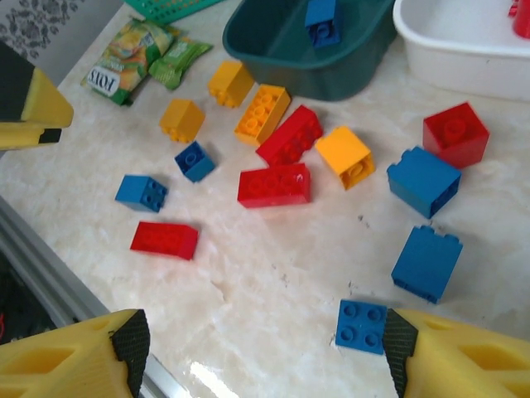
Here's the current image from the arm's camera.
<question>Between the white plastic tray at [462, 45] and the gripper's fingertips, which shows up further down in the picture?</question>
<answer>The gripper's fingertips.</answer>
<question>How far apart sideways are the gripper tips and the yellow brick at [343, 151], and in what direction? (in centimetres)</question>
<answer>6.4 centimetres right.</answer>
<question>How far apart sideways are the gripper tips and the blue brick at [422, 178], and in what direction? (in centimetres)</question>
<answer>11.3 centimetres right.</answer>
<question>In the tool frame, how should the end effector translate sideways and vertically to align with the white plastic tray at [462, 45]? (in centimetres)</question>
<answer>13.8 centimetres right, 7.3 centimetres up.</answer>
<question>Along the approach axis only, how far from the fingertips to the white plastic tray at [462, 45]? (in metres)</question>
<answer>Roughly 0.181 metres.</answer>
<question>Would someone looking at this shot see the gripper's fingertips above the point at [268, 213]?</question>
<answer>No.</answer>
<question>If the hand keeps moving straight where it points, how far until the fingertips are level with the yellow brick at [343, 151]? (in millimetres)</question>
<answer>Roughly 190 millimetres.</answer>
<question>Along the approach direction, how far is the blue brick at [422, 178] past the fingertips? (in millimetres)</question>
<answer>Roughly 148 millimetres.</answer>
